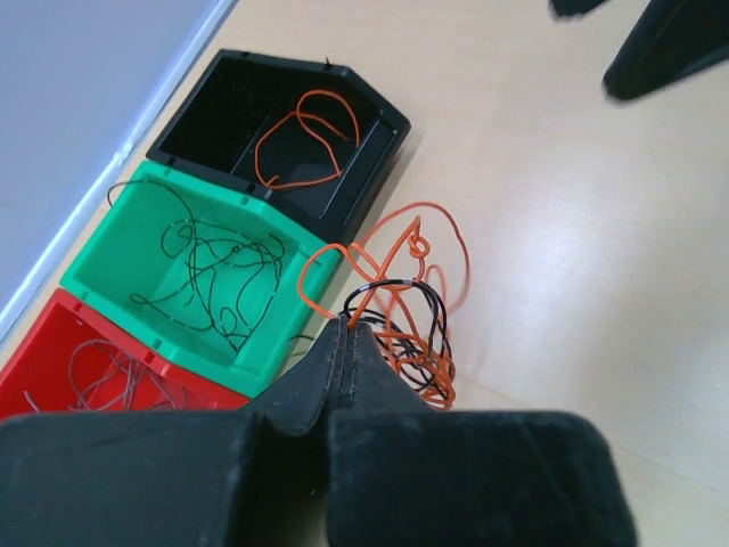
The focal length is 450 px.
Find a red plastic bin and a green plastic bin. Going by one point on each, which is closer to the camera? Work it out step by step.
Red plastic bin: at (37, 370), depth ~ 33.4 cm
Green plastic bin: at (183, 242), depth ~ 40.6 cm
Compare the depths: 33.4 < 40.6
Closer to the camera: red plastic bin
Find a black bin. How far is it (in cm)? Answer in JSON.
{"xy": [244, 96], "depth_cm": 41.8}
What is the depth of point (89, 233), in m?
0.48
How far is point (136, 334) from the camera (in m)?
0.29
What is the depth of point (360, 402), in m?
0.08
